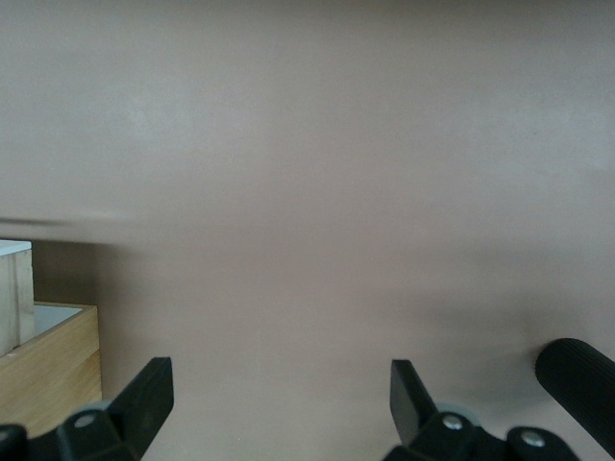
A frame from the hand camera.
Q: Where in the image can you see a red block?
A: no red block visible
Q: Point to the box.
A: (48, 370)
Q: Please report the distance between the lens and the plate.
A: not in the image
Q: how far away is the point at (600, 350) from the camera in this shot
A: 57.1 cm
